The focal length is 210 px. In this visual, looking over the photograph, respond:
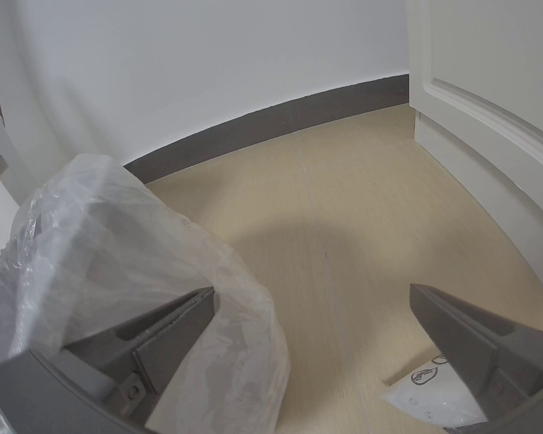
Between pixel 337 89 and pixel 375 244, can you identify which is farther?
pixel 337 89

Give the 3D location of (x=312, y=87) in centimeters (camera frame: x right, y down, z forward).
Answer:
(10.0, -34.6, 48.1)

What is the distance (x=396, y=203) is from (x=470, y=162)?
0.454 feet

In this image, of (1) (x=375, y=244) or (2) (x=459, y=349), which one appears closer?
(2) (x=459, y=349)

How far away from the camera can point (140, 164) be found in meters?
0.642

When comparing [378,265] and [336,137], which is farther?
[336,137]

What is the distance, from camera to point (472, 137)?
0.183 metres

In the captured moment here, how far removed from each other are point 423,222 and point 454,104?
185 millimetres

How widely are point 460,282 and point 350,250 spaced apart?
15.3 centimetres

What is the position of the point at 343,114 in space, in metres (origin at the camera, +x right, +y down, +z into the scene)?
(0.204, -0.294, 0.526)

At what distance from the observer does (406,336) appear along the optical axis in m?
0.184

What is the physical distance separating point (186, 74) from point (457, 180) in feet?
2.176

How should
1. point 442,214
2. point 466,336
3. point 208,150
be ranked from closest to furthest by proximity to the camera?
point 466,336
point 442,214
point 208,150

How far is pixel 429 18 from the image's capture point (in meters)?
0.152

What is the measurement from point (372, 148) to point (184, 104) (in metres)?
0.510

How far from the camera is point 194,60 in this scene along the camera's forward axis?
429 mm

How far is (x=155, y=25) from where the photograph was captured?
0.355m

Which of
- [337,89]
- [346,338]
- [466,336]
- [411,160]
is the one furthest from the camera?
[337,89]

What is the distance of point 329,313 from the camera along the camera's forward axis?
0.783 ft

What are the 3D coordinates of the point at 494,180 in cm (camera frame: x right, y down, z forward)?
(29.6, -3.9, 17.4)

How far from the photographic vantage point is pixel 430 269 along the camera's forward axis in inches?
8.43

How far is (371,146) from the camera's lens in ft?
1.346

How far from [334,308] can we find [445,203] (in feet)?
0.777
